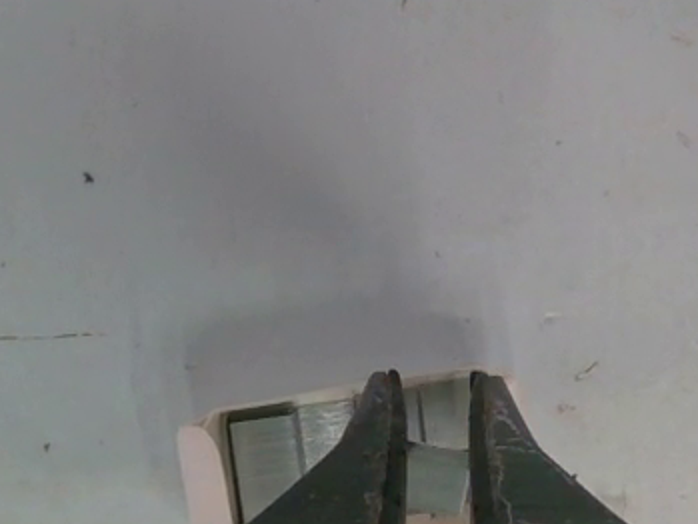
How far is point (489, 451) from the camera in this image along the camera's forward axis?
10.4cm

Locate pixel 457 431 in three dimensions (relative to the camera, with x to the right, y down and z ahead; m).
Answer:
(0.022, 0.034, 0.171)

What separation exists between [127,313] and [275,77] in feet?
0.183

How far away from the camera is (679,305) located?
177 millimetres

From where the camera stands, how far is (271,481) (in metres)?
0.171

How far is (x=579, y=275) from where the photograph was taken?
0.580ft

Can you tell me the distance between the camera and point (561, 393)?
0.176 m

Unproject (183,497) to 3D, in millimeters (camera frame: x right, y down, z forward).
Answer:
(-33, 47, 176)

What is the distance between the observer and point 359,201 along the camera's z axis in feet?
0.581

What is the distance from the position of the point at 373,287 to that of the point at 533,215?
0.037 meters

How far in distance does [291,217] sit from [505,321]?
4.9cm

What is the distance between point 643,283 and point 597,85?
43mm

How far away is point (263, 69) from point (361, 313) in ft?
0.174

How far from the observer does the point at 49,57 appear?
178 millimetres

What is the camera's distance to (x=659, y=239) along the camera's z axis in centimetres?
17.7

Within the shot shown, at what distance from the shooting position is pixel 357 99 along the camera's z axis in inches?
6.99

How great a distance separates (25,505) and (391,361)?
0.078 metres

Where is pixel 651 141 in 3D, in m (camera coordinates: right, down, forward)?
(0.064, -0.026, 0.177)
